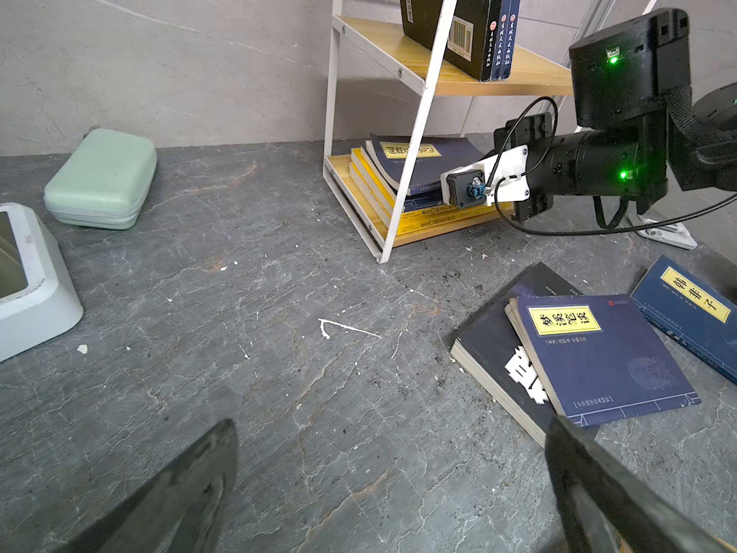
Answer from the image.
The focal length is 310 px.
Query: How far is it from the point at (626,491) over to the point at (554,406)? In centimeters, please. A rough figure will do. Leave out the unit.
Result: 28
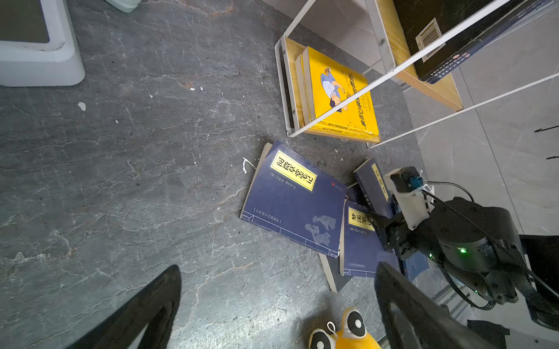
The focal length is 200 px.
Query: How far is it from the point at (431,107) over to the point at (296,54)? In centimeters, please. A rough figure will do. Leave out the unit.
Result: 70
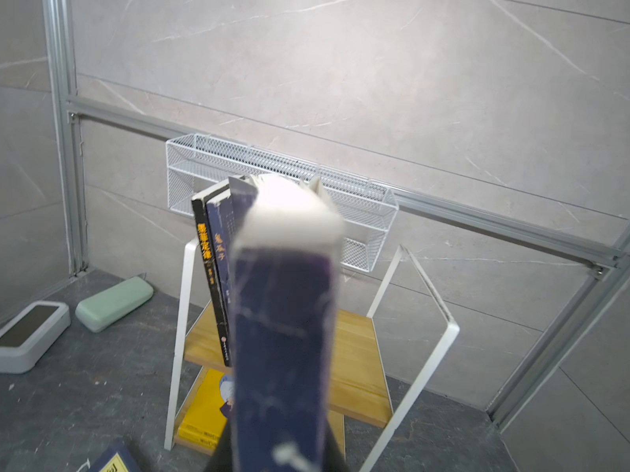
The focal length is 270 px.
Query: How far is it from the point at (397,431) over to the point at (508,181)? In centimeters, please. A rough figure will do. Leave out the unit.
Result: 52
